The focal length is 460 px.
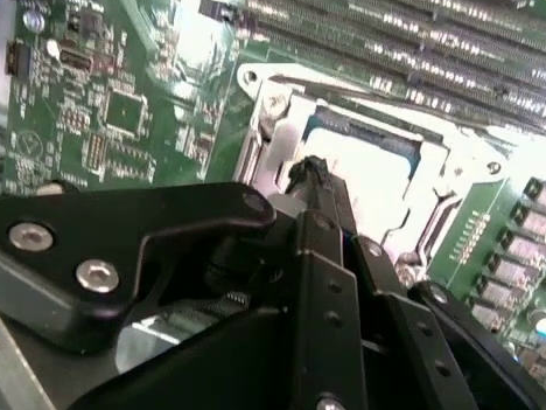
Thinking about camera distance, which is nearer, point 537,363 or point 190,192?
point 190,192

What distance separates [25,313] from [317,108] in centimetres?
12.3

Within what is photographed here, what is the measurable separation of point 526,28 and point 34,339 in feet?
0.53

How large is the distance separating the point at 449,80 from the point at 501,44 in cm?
1.9

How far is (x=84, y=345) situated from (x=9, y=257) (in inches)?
0.68

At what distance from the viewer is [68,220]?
0.08m

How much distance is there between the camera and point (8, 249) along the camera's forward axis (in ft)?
0.23

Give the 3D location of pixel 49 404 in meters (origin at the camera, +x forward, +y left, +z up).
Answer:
(0.064, 0.031, -0.028)

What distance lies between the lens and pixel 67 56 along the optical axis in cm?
17.3

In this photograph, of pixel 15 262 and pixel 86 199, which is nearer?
pixel 15 262

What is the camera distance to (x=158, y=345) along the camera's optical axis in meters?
0.21

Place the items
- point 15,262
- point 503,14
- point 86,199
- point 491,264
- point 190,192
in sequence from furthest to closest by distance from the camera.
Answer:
point 491,264
point 503,14
point 190,192
point 86,199
point 15,262

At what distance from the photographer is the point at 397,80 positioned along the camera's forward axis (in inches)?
6.37

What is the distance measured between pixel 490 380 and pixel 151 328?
6.21 inches

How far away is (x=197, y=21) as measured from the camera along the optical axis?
0.564ft

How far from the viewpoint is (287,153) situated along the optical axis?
173 millimetres

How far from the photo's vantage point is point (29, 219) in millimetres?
78

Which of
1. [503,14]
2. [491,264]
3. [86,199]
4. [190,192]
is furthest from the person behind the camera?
[491,264]

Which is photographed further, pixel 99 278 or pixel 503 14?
pixel 503 14

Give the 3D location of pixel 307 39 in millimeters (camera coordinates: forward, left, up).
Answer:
(164, -12, 58)

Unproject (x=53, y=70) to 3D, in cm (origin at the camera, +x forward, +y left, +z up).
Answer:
(19.0, 8.9, 5.4)

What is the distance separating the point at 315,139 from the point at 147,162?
7.3 cm

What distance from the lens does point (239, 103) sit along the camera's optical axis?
7.02 inches
